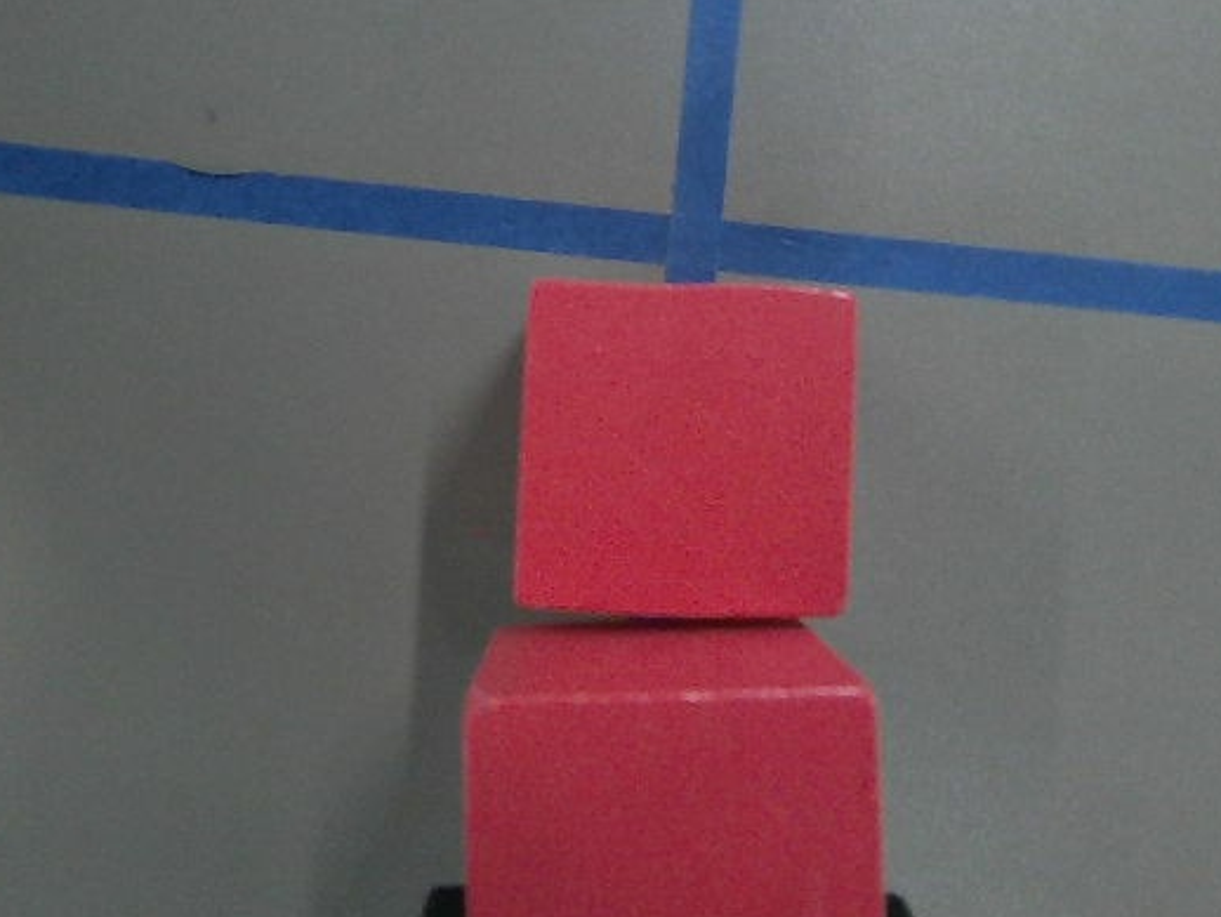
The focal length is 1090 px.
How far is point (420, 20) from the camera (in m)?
0.214
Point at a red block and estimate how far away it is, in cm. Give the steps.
Position in the image: (670, 772)
Opposite edges: (467, 773), (875, 773)
Size in the image = 875 - 467 = 408 px
Actual size ≈ 5.0 cm
Distance = focal length · actual size / size in the image = 1090 · 5.0 / 408 = 13.4 cm
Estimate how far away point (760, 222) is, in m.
0.213
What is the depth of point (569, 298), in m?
0.164
